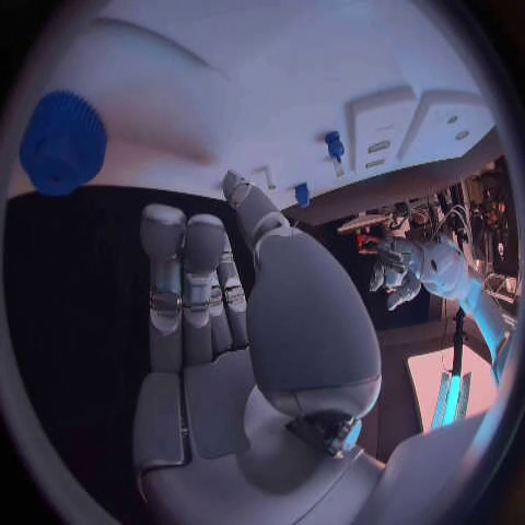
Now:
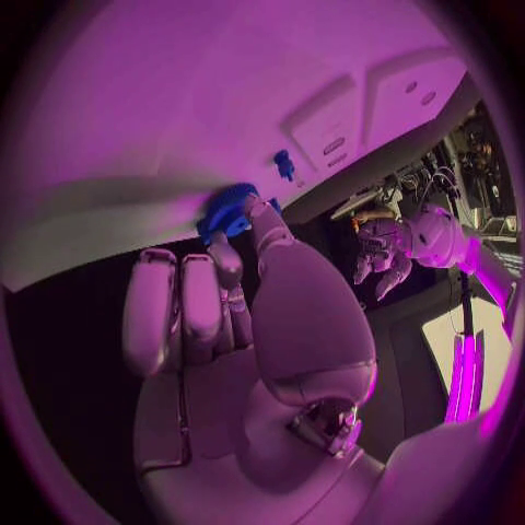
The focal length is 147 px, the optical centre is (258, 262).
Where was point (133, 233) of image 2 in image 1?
[159, 164]
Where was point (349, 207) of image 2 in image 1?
[357, 224]
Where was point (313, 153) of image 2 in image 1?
[360, 146]
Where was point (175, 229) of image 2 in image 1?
[203, 178]
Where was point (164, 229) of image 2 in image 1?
[192, 173]
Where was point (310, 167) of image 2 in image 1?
[348, 162]
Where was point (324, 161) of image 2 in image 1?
[365, 159]
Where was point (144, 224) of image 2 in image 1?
[175, 156]
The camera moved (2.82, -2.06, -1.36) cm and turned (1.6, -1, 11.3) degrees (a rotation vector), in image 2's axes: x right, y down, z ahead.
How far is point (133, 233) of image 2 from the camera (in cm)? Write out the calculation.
Match in image 1: (159, 164)
Lens distortion: too large to triangulate
Depth by eye ≈ 10.3 cm
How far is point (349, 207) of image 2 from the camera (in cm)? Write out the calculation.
Match in image 1: (357, 224)
Lens distortion: too large to triangulate
Depth by eye ≈ 130.8 cm
